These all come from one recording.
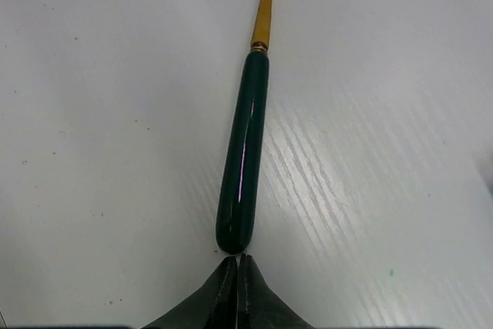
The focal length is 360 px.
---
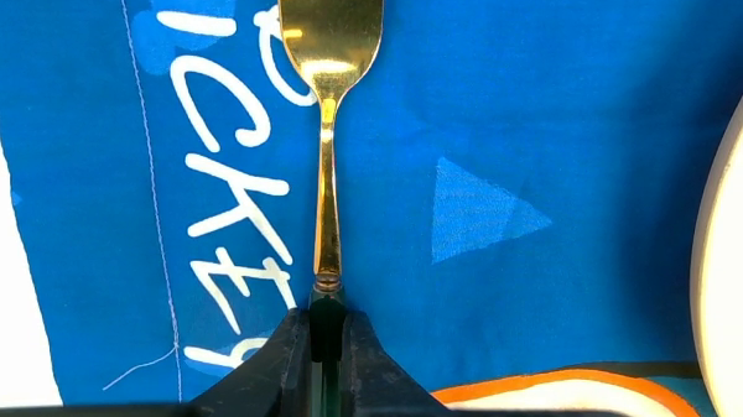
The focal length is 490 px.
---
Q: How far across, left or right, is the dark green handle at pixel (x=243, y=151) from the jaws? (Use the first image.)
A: 0.2 centimeters right
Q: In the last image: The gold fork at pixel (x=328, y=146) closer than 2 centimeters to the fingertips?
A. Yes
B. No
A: B.
